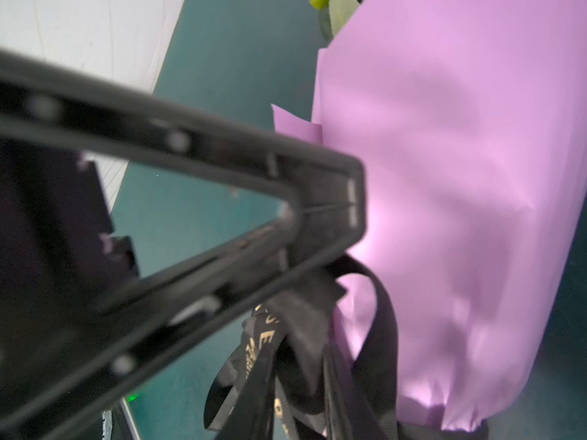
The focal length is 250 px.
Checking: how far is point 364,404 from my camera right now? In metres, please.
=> It's about 0.070 m away.
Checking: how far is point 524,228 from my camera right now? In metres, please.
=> It's about 0.090 m away.
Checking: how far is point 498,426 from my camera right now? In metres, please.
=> It's about 0.129 m away.
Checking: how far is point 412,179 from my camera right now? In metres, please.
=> It's about 0.110 m away.
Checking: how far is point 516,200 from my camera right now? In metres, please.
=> It's about 0.090 m away.
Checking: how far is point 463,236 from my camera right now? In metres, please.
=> It's about 0.102 m away.
